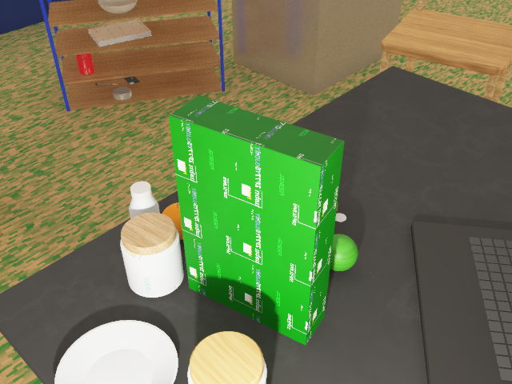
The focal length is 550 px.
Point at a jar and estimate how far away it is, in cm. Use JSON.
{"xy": [152, 254], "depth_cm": 75.8}
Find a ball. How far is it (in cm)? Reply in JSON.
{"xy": [343, 253], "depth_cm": 81.5}
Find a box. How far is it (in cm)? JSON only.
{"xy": [257, 212], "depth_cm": 64.8}
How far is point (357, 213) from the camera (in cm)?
95.9
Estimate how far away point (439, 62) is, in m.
1.906
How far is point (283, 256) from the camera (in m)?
0.666
